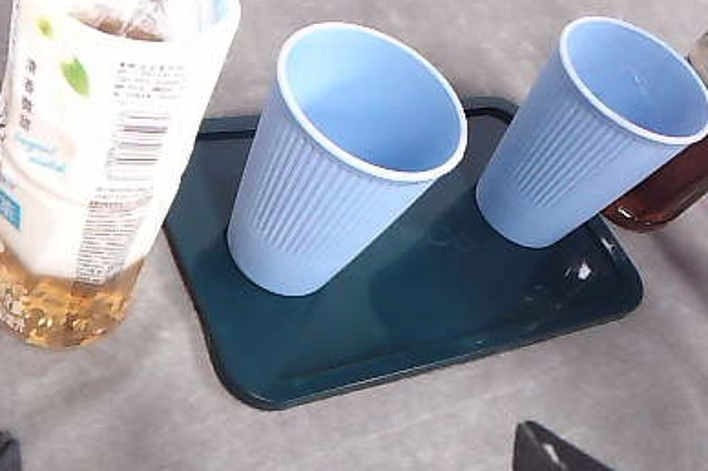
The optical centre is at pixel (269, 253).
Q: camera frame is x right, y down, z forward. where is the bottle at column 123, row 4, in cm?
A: [-3.8, -6.5, 21.8]
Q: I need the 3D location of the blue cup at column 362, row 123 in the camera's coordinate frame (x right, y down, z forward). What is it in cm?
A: [4.2, -6.0, 37.8]
